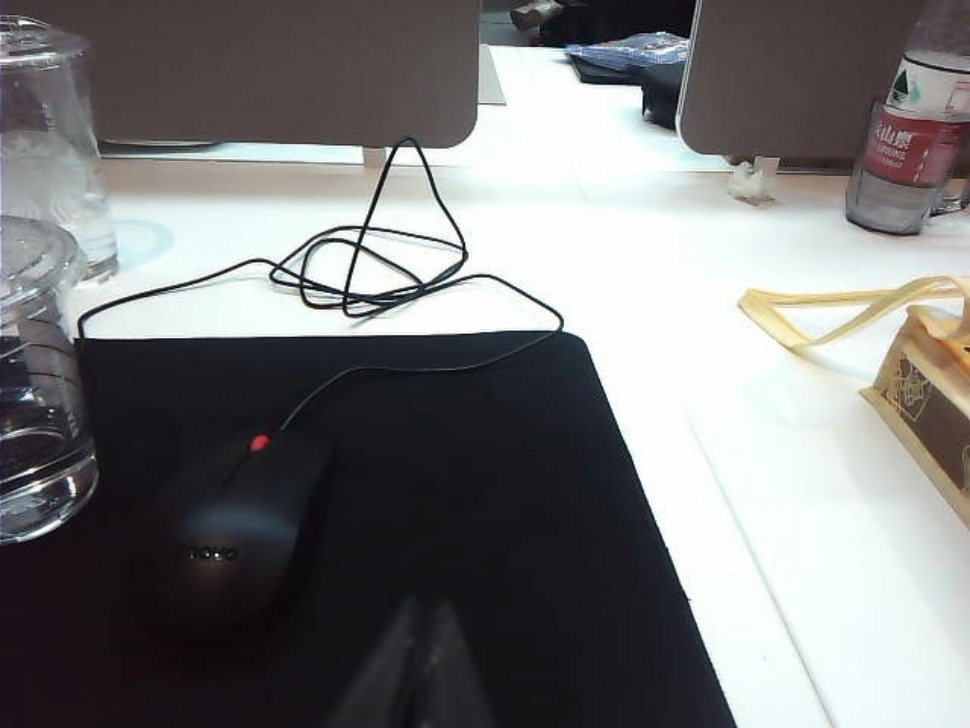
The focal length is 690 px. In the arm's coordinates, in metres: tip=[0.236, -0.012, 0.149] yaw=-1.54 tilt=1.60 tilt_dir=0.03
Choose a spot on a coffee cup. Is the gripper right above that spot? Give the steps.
Coffee cup: at (37, 395)
Spot straight below the gripper: below the picture
Error right in the picture: about -0.159 m
Error up in the picture: about 0.146 m
Picture right, in the arm's axes = (cos(yaw), sin(yaw)) = (cos(-1.54), sin(-1.54)) = (0.031, -1.000)
Picture up, in the arm's axes = (-sin(yaw), cos(yaw)) = (1.000, 0.031)
Move = error right * picture right + error up * picture up = -0.159 * (0.031, -1.000) + 0.146 * (1.000, 0.031) = (0.141, 0.164) m
New position = tip + move = (0.236, -0.012) + (0.141, 0.164) = (0.377, 0.152) m
Length of the move = sqrt(0.141^2 + 0.164^2) = 0.216 m
Lined up (within 0.02 m)? 0.216 >= 0.02, so no
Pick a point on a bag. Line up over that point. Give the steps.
Bag: at (926, 395)
Spot straight below the gripper: below the picture
Error right in the picture: about 0.218 m
Error up in the picture: about 0.221 m
Picture right, in the arm's axes = (cos(yaw), sin(yaw)) = (cos(-1.54), sin(-1.54)) = (0.031, -1.000)
Picture up, in the arm's axes = (-sin(yaw), cos(yaw)) = (1.000, 0.031)
Move = error right * picture right + error up * picture up = 0.218 * (0.031, -1.000) + 0.221 * (1.000, 0.031) = (0.228, -0.211) m
New position = tip + move = (0.236, -0.012) + (0.228, -0.211) = (0.464, -0.223) m
Length of the move = sqrt(0.228^2 + (-0.211)^2) = 0.311 m
Lined up already (within 0.02 m)? 0.311 >= 0.02, so no
